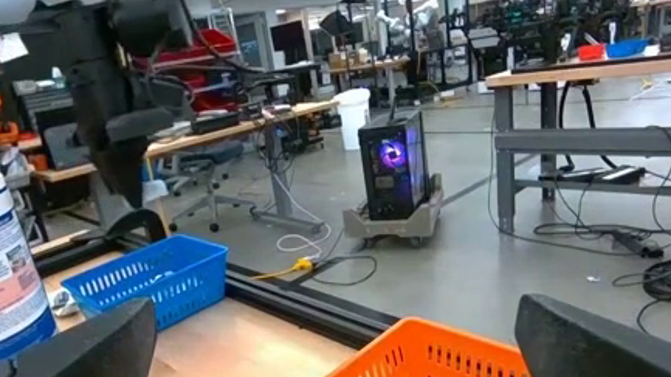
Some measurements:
**Distance between end-effector fingertips and the blue tray at 192,289?**
43.4 cm.

